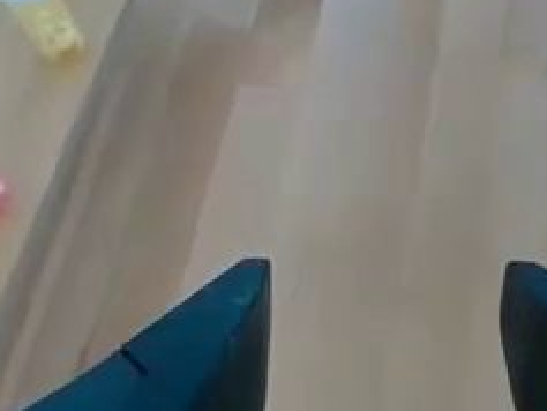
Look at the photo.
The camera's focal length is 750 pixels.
Is the distance from the camera to pixel <425, 345> greater than the distance to pixel <545, 340>?
1: No
2: Yes
2
Is the distance from the camera to pixel <375, 5> greater than the distance to pixel <474, 338>?
1: Yes
2: No
1
Is the distance from the camera to pixel <349, 63> greater than the distance to pixel <289, 400>?
1: Yes
2: No
1
How far would I have to move to get from pixel <241, 1> to pixel <545, 340> in a straight line?
1: 534 mm
2: 258 mm
1
How far is pixel <349, 63> from pixel <375, 5>?
1: 119 mm
2: 13 mm
3: 57 mm
4: 27 mm
3
